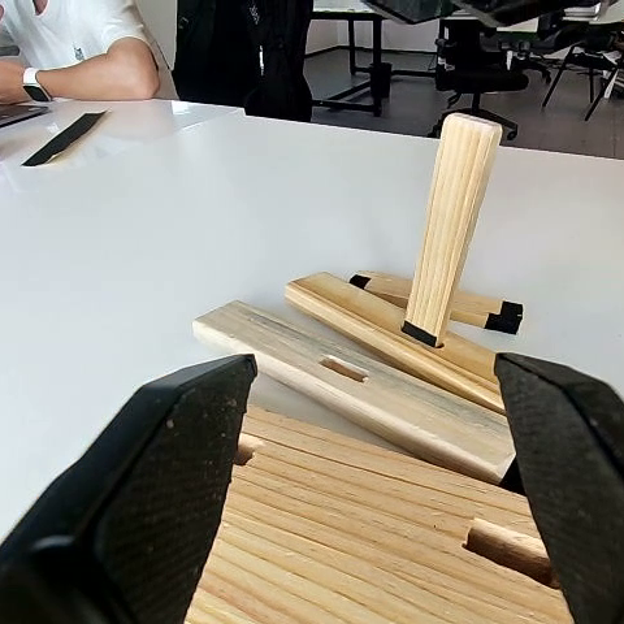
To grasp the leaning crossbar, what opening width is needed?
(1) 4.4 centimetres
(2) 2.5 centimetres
2
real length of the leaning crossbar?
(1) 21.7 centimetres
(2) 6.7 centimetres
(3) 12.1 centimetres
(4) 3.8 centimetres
3
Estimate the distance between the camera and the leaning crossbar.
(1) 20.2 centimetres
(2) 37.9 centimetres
1
